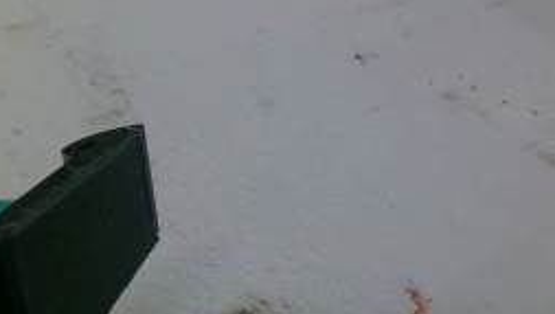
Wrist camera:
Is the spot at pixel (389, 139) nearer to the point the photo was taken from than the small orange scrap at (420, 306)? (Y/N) N
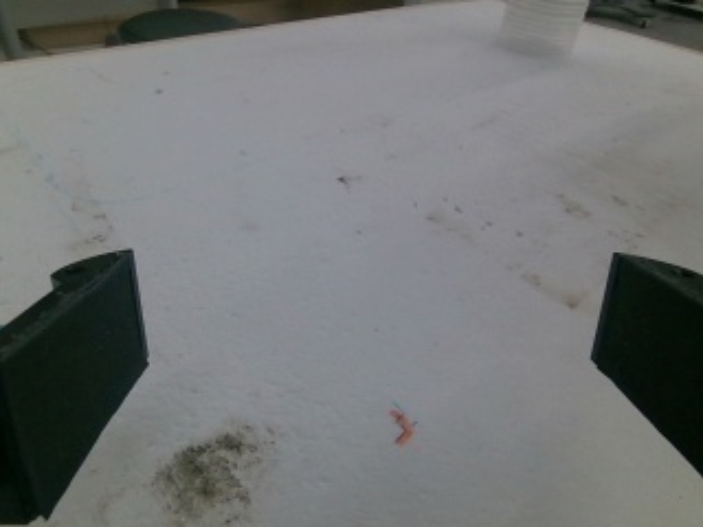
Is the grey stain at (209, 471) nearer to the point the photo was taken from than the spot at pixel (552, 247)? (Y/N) Y
